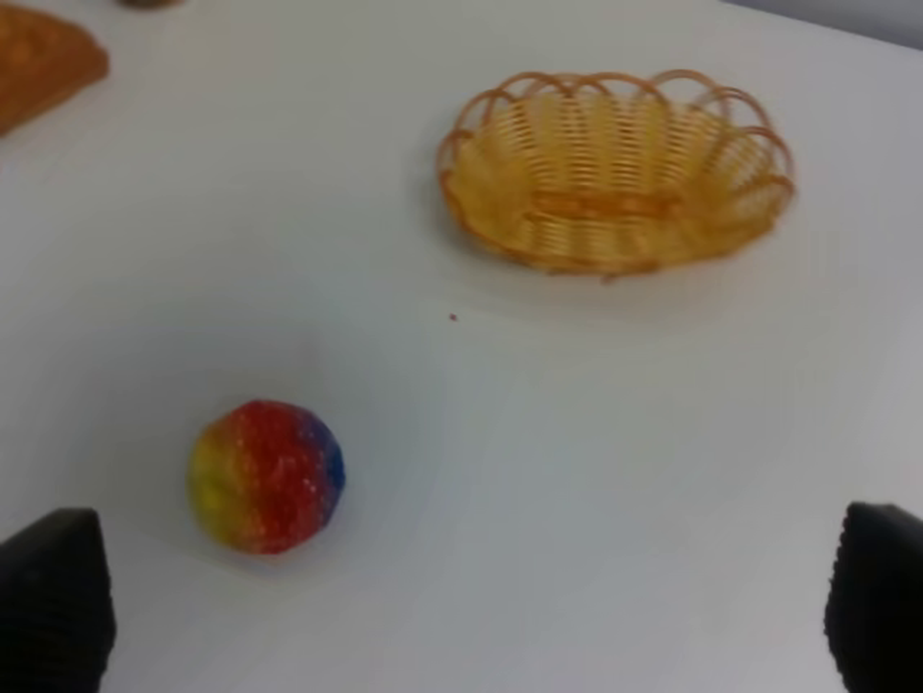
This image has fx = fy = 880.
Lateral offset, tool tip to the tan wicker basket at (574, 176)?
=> Something like 66 millimetres right.
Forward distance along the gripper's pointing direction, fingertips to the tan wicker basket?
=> 356 millimetres.
